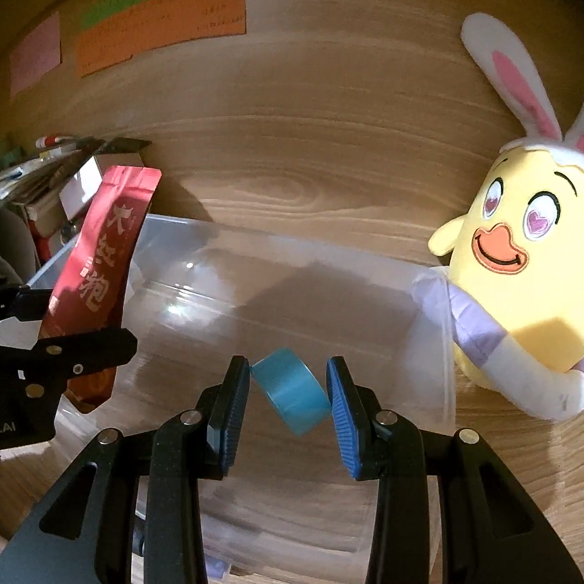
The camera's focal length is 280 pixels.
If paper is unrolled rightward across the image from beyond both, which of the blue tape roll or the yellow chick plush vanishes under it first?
The blue tape roll
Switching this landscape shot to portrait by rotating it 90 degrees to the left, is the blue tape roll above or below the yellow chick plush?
Below
